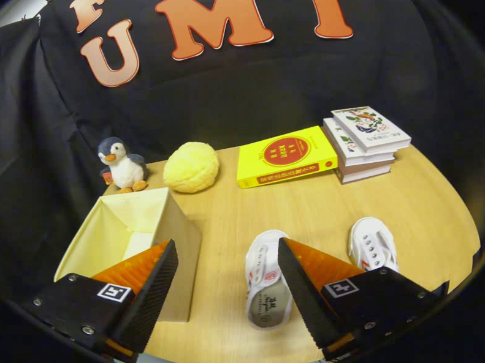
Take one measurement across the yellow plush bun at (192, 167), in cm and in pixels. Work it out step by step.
Actual size ≈ 15.0 cm
Edge pixels: (164, 167), (218, 167)
Size in pixels = 218 − 164 = 54 px
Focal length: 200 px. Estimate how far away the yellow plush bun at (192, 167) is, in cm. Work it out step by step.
Depth = focal length × actual size / size in pixels = 200 × 15.0 / 54 = 55.6 cm
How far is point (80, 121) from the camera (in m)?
0.852
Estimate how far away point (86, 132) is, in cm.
88.3
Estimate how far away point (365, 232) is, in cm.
26.9
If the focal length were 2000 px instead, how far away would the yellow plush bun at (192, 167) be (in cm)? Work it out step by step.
Depth = focal length × actual size / size in pixels = 2000 × 15.0 / 54 = 555.6 cm
